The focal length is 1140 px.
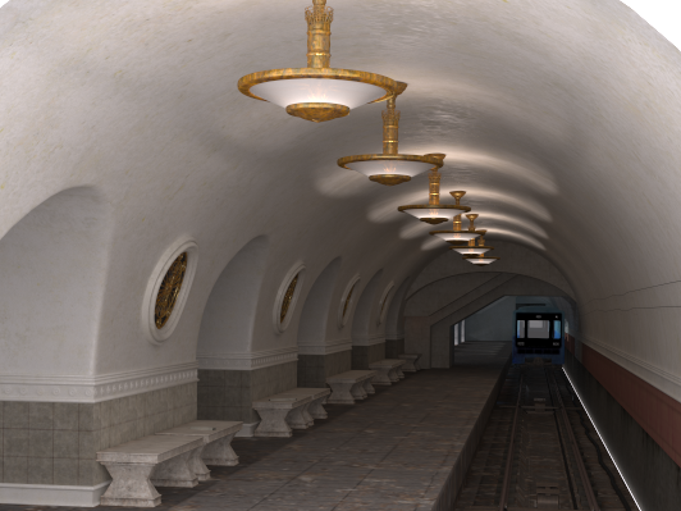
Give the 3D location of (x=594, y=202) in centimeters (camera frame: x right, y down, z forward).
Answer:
(301, -62, 1346)

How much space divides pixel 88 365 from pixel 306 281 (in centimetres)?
893

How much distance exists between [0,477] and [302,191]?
19.0ft

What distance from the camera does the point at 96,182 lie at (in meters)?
9.30

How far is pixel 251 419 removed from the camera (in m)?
16.6

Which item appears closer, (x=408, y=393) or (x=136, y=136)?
(x=136, y=136)

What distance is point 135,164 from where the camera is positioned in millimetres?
9698

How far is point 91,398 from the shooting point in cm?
1063

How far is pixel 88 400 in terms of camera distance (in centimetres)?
1062

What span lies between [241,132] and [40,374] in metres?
2.98

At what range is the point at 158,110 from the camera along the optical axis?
9120mm

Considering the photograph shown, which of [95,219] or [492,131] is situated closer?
[95,219]

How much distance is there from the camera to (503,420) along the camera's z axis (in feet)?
98.0

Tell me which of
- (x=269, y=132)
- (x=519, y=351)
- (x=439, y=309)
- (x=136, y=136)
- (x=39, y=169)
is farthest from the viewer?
(x=519, y=351)

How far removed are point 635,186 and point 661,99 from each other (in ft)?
10.8

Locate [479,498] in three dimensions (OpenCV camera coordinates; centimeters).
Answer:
(215, 376, 1734)

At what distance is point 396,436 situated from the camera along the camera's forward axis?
16797 mm

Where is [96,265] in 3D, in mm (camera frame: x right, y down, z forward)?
(-2232, 96, 10444)

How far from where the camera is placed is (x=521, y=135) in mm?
12202

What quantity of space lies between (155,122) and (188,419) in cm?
525

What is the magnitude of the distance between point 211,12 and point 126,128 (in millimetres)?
1607

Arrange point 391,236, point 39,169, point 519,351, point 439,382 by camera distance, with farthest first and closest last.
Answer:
point 519,351, point 439,382, point 391,236, point 39,169

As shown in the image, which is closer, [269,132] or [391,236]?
[269,132]
